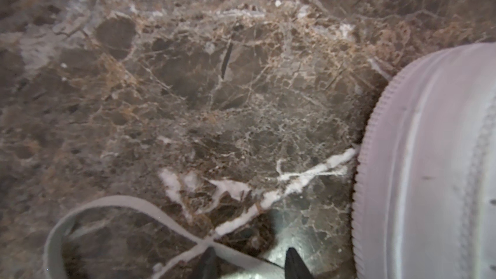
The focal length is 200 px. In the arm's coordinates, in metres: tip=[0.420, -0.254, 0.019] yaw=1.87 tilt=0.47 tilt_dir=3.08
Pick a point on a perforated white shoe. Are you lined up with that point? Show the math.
Perforated white shoe: pixel (444, 214)
Spot straight below the gripper: (244, 250)
Gap right in the picture ≈ 0.066 m
Gap up in the picture ≈ 0.028 m
Picture right, in the arm's axes = (cos(yaw), sin(yaw)) = (cos(1.87), sin(1.87)) = (-0.295, 0.956)
Picture up, in the arm's axes = (-sin(yaw), cos(yaw)) = (-0.956, -0.295)
Move = gap right × picture right + gap up × picture up = 0.066 × (-0.295, 0.956) + 0.028 × (-0.956, -0.295) = (-0.046, 0.055) m
New position = tip + move = (0.420, -0.254) + (-0.046, 0.055) = (0.374, -0.199) m
Distance to move = √((-0.046)² + 0.055²) = 0.072 m
Lined up (within 0.02 m)? 0.072 ≥ 0.02, so no
